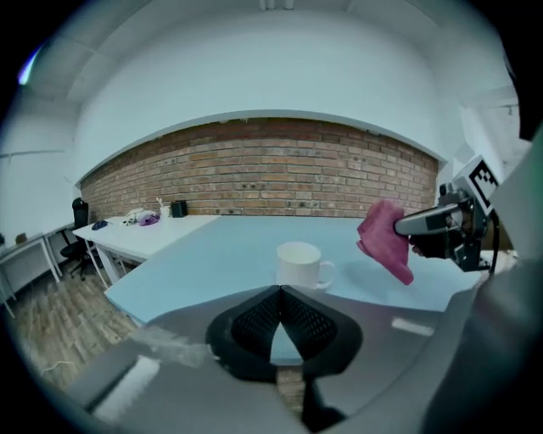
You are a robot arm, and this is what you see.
Give me the depth of the mug at column 299, row 264.
Answer:
around 7.6in
camera to the spot at column 303, row 175 distance pls
Answer:
around 31.3in
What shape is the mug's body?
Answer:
The mug's body is roughly cylindrical.
Based on this photo, what's the distance between the spot at column 309, row 121 and the spot at column 335, row 192?
Answer:
around 20.0in
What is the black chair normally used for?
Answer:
It is normally used for sitting on, such as when working at a desk.
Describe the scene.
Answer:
A white mug stands on a light blue tabletop in front of a black gripper, while another gripper on the right holds a pink cloth. Behind the table is a brick wall section with white wall above it. To the left are white desks and a black office chair on a wood-look floor.
